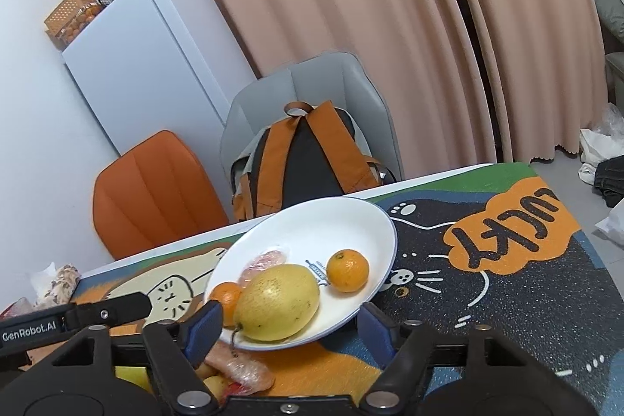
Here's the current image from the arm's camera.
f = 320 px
the small orange located at (348,267) distance from the plate located at (312,230) (inches): 4.3
the oval yellow fruit located at (278,302) aperture needed (inches): 2.8
the small orange located at (348,267) physical width (inches): 1.5
the plate located at (312,230) vs the oval yellow fruit located at (278,302) farther: plate
